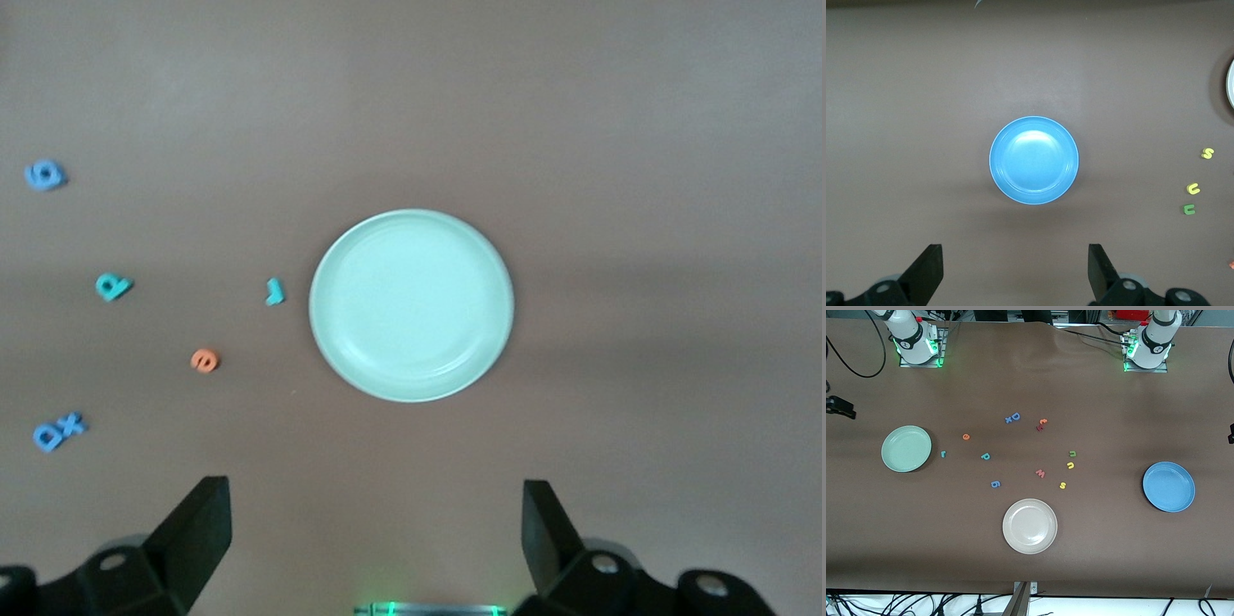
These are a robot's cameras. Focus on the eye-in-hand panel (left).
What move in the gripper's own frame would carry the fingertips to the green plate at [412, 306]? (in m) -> Right 0.013 m; up 0.023 m; forward 0.353 m
